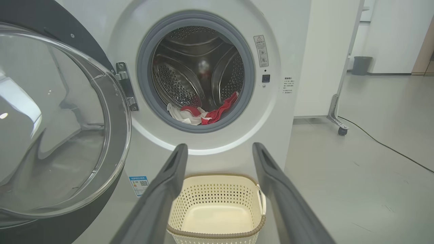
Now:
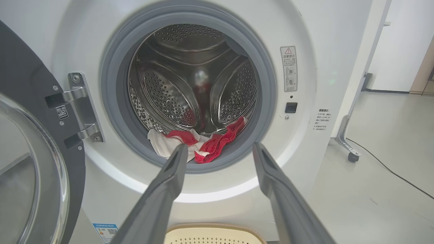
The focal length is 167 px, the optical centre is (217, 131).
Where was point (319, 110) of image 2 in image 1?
[285, 78]
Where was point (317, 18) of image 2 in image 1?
[274, 15]
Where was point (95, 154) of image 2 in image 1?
[133, 120]
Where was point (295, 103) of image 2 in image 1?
[269, 75]
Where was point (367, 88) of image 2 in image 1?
[368, 72]
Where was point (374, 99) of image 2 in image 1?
[375, 82]
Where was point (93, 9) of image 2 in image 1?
[132, 21]
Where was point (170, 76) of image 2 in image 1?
[178, 67]
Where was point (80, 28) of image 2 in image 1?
[124, 33]
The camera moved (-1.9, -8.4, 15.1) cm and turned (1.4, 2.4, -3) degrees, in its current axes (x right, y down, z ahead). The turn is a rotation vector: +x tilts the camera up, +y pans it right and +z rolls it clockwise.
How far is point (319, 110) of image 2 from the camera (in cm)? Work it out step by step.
In image 1: (285, 78)
Lens distortion: small
Corrected for the turn = (285, 78) rotated by (-1.4, -2.4, 3) degrees = (279, 87)
Parallax in x = 279 - 319 = -40 px
Pixels from centre = 279 - 217 = 62 px
Depth = (focal length × move right - pixels from centre × move ahead) / parallax = (167 × (-1.9) - 62 × 15.1) / (-40) = (-317.3 - 936.2) / (-40) = -1253.5 / (-40) = 31.3 cm
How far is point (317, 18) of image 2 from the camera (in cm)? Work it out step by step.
In image 1: (274, 15)
Lens distortion: too large to triangulate
Estimated depth ≈ 24.2 cm
